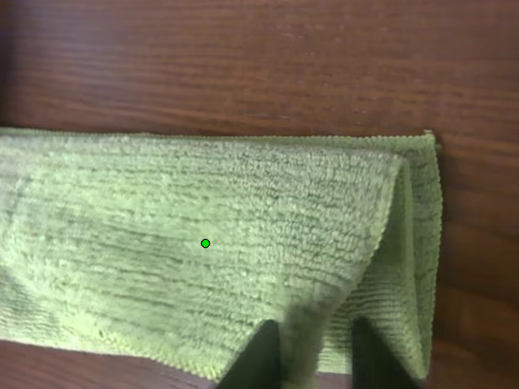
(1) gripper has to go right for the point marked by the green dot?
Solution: No.
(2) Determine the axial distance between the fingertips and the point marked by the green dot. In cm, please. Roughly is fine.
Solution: Approximately 7 centimetres.
